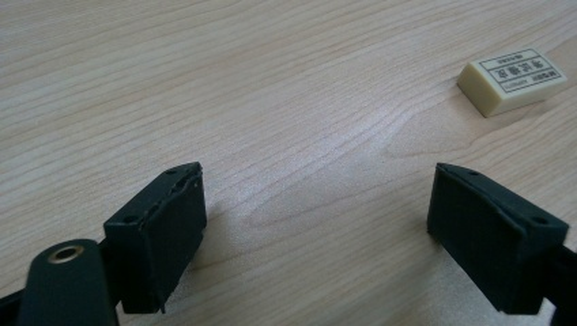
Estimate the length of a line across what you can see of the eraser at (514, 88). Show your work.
Real size ≈ 2.3 cm
Opposite edges: (503, 55), (520, 107)
Size in pixels = √((520 − 503)² + (107 − 55)²) = 55 px
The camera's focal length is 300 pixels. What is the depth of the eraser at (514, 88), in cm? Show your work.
Depth = focal length × real size / size in pixels = 300 × 2.3 / 55 = 12.5 cm
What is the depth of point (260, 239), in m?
0.101
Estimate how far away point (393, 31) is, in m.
0.152
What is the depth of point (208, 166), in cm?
11.4
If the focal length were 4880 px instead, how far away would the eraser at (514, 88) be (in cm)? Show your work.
Depth = focal length × real size / size in pixels = 4880 × 2.3 / 55 = 204.1 cm
